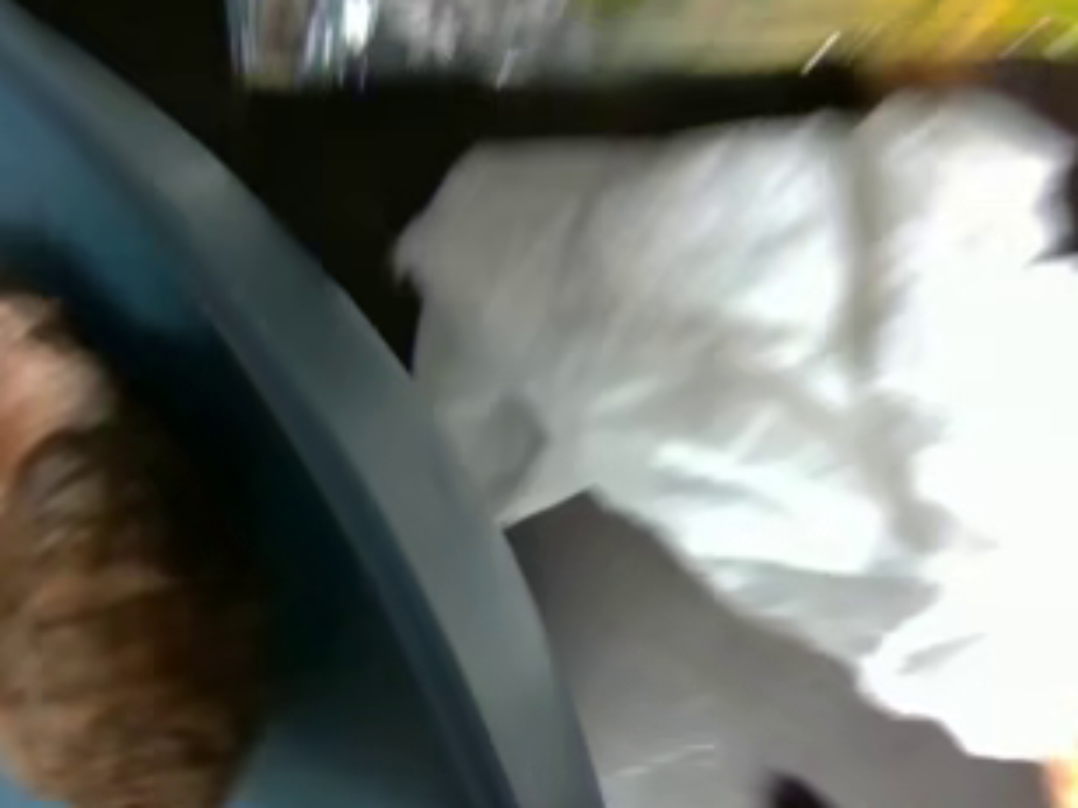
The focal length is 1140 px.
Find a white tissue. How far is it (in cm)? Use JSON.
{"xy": [964, 459], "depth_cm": 15.0}
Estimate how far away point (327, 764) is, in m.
0.114
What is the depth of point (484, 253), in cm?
15.9
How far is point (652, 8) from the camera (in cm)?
15.1
